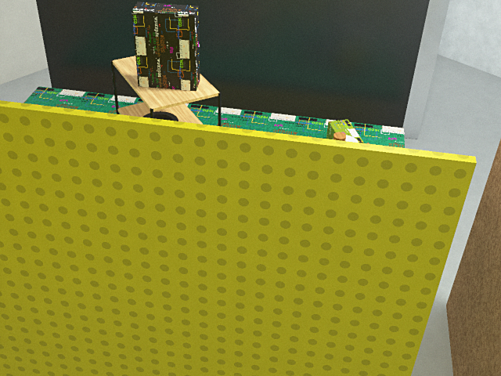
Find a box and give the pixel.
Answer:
[167, 45]

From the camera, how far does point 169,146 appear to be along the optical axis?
1165 millimetres

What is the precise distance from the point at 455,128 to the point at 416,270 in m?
2.646

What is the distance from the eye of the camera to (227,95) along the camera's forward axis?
2.280m

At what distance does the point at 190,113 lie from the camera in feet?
5.995

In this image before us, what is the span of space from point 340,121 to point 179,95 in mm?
605

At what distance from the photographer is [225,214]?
1.241 metres

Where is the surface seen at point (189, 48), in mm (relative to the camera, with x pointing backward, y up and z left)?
(-1552, 344, 152)

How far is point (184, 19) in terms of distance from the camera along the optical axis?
4.941 ft

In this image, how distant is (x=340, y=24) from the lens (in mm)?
2048

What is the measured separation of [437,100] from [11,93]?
2643 mm

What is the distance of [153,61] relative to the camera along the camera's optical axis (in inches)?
62.33

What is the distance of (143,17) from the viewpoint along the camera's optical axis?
151.4 cm

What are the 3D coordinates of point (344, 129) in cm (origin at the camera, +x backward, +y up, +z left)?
(-195.1, 18.2, -29.1)

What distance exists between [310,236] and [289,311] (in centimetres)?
22.6

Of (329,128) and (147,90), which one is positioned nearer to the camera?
(147,90)

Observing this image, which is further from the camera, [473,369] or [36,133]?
[473,369]

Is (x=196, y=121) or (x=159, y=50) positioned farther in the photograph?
(x=196, y=121)
